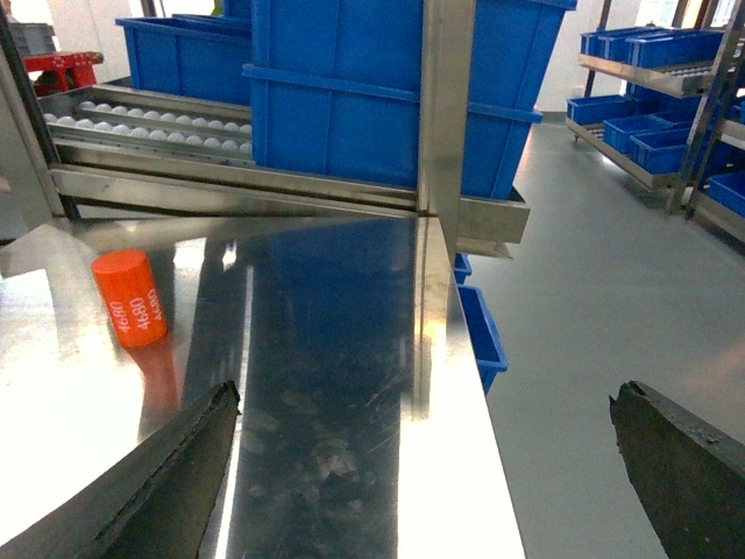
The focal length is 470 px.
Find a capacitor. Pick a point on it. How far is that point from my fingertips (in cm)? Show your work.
Where the fingertips would meet: pixel (422, 394), depth ≈ 10.1 cm
Capacitor: pixel (129, 298), depth ≈ 42.4 cm
Forward = object depth − fingertip depth = 42.4 − 10.1 = 32.3 cm
Right of the fingertips ≈ -23.9 cm
Down from the fingertips ≈ -1.4 cm
Distance = √(forward² + right² + down²) = √(32.3² + (-23.9)² + (-1.4)²) = 40.2 cm
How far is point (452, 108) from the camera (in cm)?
65.7
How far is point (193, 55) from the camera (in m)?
1.130
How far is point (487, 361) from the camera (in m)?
1.079
